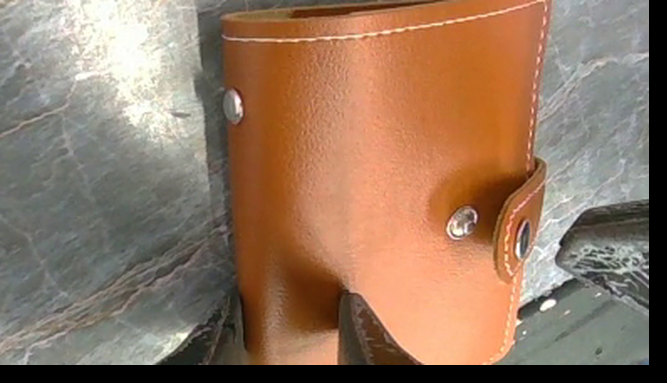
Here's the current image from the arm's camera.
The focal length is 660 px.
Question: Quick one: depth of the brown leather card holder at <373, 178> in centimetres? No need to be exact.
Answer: Approximately 13 cm

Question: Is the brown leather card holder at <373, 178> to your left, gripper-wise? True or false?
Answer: False

